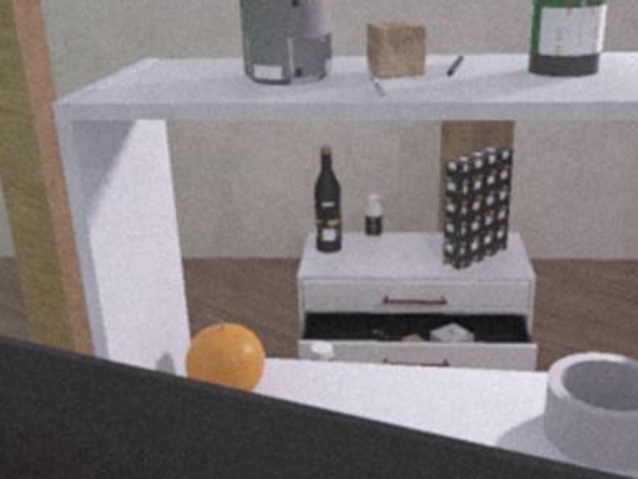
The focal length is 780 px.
(1) Which is the more distant of the point at 147,198 and the cube at 397,50?
Solution: the point at 147,198
(2) Which is the more distant of the point at 466,264 and the jar at 285,2?
Solution: the point at 466,264
(3) Which is the more distant of the point at 68,129 and the point at 349,353?
Solution: the point at 349,353
(4) Which is the more distant of the point at 196,321 and the point at 158,446?
Solution: the point at 196,321
(5) what depth is the point at 380,331 at
(in cm)
Solution: 215.7 centimetres
(6) What is the true 3D distance from the point at 380,331 to the cube at 397,50 (cm)?
Solution: 165.8 centimetres
(7) Compute the norm of the vector from the point at 349,353 to the jar at 285,2. (in cm)
Solution: 150.5 centimetres
